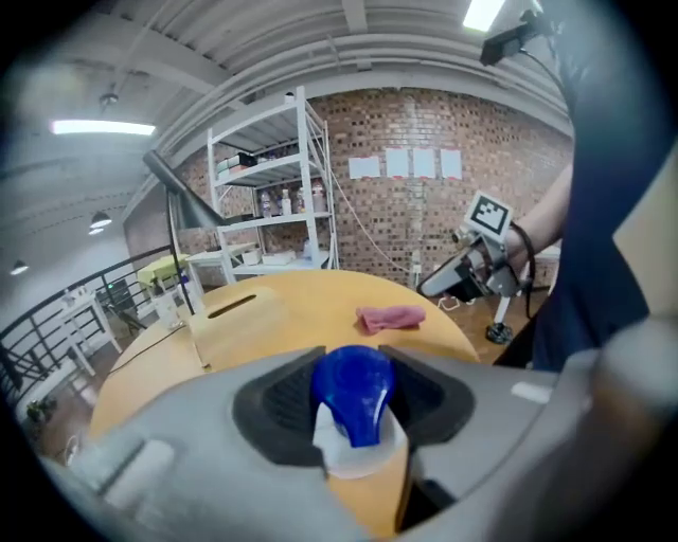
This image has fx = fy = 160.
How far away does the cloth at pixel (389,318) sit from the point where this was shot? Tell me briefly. The z-distance from the camera to the cloth at pixel (389,318) is 0.350 m.
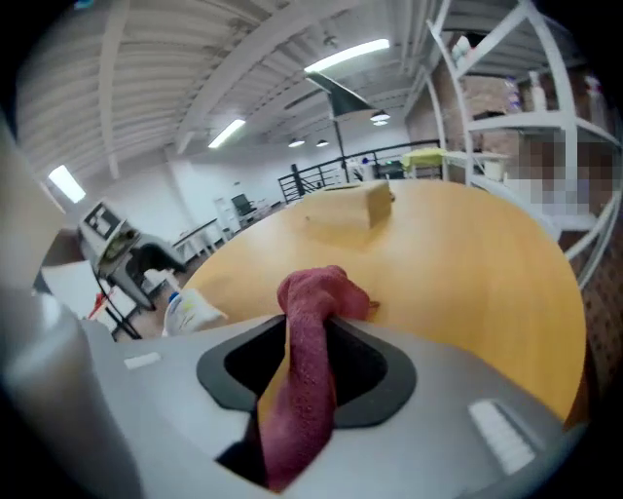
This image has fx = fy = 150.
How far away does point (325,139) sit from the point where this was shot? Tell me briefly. The z-distance from the camera to point (325,139) is 5.024 m.
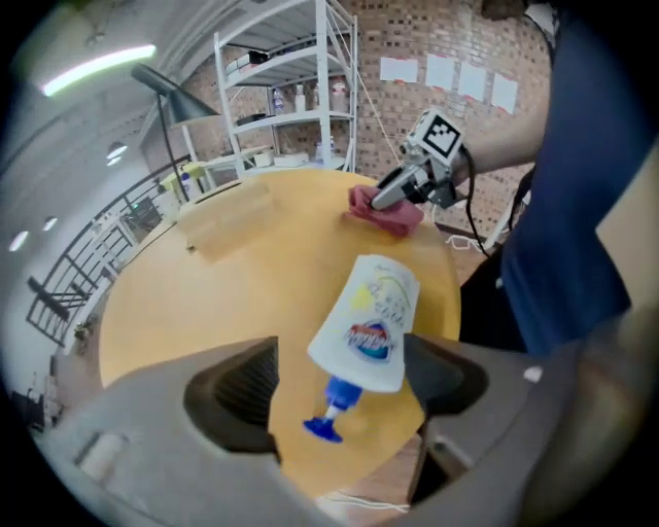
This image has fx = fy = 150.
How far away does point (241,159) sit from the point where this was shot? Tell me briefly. The z-distance from the camera to point (241,159) is 1.182 m.
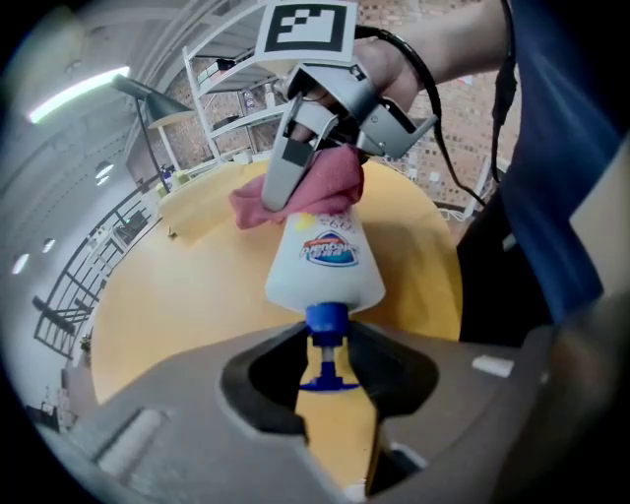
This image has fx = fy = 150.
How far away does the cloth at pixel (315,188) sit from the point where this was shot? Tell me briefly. The z-distance from the camera to the cloth at pixel (315,188) is 0.125 m.
